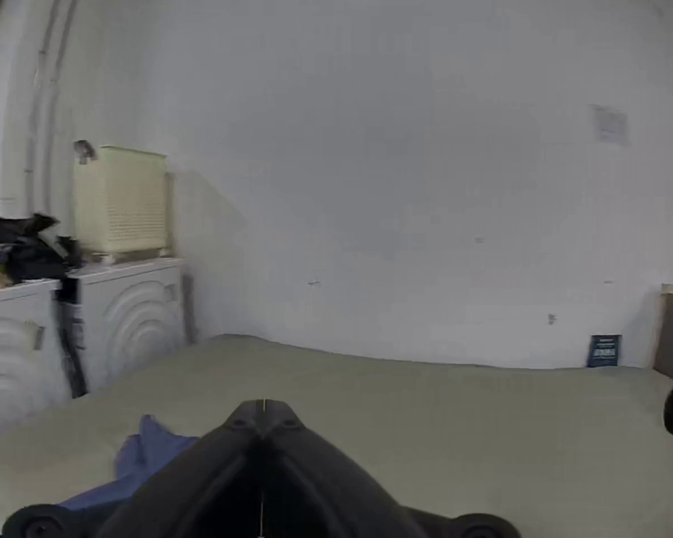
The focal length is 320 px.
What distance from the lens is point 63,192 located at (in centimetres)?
131.3

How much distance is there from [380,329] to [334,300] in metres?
0.22

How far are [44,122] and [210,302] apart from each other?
4.718 ft

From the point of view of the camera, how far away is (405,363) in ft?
3.82

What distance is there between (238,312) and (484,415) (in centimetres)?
108.7

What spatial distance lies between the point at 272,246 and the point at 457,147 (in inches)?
33.48

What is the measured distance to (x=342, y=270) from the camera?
50.12 inches

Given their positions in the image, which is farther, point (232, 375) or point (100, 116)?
point (100, 116)

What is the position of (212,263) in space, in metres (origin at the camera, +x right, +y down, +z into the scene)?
(-0.572, -0.026, 1.410)

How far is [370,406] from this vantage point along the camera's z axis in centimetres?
84.0

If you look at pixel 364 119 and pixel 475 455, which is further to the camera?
pixel 364 119

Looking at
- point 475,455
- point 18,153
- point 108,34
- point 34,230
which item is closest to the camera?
point 475,455

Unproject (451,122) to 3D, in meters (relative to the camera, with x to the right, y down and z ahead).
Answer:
(0.460, -0.547, 1.111)

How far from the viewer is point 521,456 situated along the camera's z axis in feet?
1.94

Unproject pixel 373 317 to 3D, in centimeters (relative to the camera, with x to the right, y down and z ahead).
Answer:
(15.0, 18.9, 125.9)

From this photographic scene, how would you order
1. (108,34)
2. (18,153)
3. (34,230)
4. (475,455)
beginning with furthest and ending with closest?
1. (108,34)
2. (18,153)
3. (34,230)
4. (475,455)

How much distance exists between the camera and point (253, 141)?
4.240 ft

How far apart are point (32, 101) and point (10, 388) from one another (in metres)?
1.59

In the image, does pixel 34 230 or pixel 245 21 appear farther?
pixel 245 21

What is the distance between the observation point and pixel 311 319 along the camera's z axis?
1.32 meters

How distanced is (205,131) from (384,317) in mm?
1164

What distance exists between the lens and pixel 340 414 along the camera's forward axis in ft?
2.60

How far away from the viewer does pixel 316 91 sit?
1.20 metres
